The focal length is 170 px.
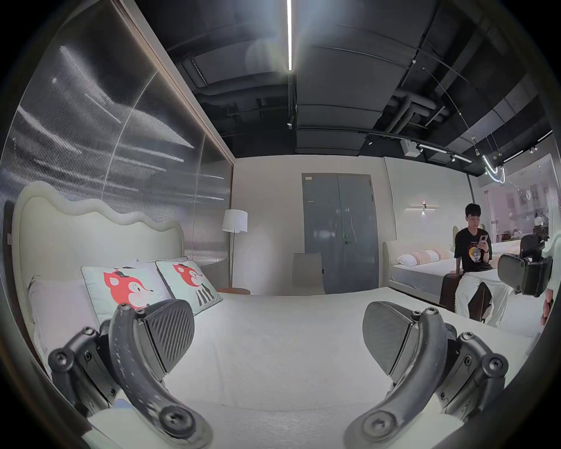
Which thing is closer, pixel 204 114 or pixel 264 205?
pixel 204 114

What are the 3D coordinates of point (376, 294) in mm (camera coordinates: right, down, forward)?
(780, 570, 1135)

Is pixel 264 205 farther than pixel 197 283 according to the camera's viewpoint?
Yes

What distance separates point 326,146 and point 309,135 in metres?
0.51

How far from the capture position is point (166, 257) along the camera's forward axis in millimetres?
1181

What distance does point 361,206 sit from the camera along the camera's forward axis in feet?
9.71

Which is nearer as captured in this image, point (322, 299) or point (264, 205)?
point (322, 299)

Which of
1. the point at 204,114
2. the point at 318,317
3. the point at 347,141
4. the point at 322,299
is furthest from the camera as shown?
the point at 347,141

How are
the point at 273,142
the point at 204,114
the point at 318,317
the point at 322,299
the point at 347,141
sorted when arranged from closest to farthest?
1. the point at 318,317
2. the point at 322,299
3. the point at 204,114
4. the point at 347,141
5. the point at 273,142

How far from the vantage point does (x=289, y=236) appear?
2964mm

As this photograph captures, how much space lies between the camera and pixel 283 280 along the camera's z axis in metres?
2.85

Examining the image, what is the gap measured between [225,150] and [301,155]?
1500 mm

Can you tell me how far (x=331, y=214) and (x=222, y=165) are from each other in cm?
217.4

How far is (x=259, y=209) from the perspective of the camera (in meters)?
3.06

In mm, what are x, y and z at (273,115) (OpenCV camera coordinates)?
(-157, -2368, 3101)

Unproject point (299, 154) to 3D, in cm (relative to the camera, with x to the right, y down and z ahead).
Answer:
(37.0, -141.6, 318.2)

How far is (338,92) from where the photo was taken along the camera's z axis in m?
1.60

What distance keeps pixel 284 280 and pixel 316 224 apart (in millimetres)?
1163

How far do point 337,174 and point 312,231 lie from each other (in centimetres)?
125.7

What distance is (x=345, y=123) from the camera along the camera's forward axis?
2208mm

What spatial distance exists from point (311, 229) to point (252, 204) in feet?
3.91

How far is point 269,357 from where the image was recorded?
0.49 meters

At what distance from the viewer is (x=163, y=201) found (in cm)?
127.9
